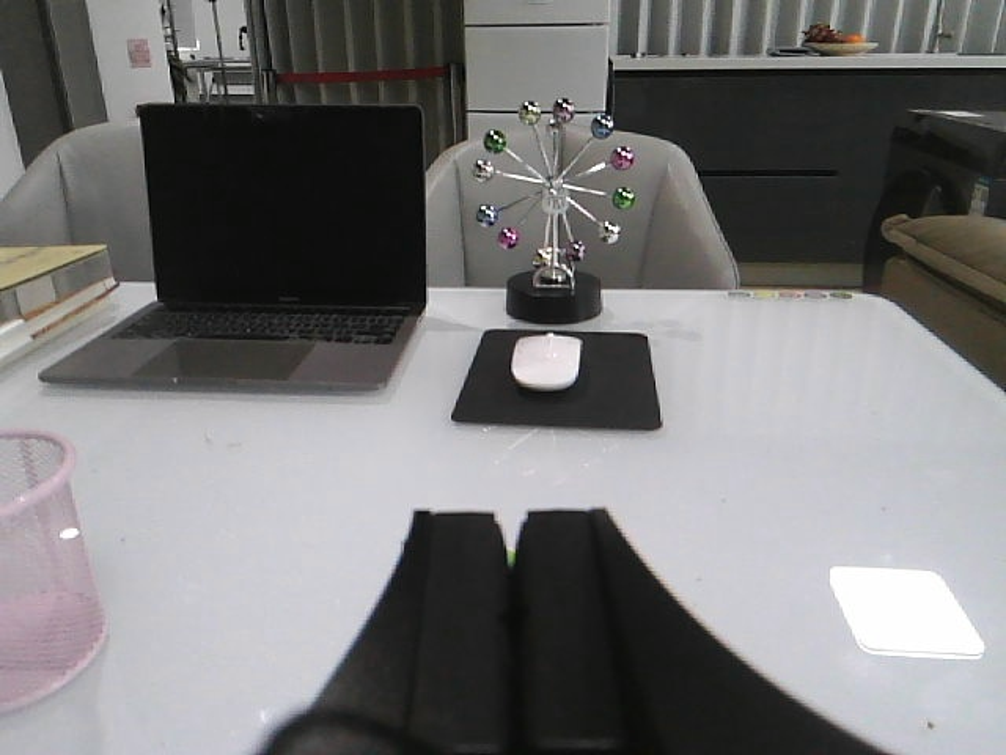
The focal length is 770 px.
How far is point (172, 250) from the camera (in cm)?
84.9
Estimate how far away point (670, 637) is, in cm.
8.6
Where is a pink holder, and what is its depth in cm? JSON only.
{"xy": [51, 606], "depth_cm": 35.4}
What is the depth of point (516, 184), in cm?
107.2
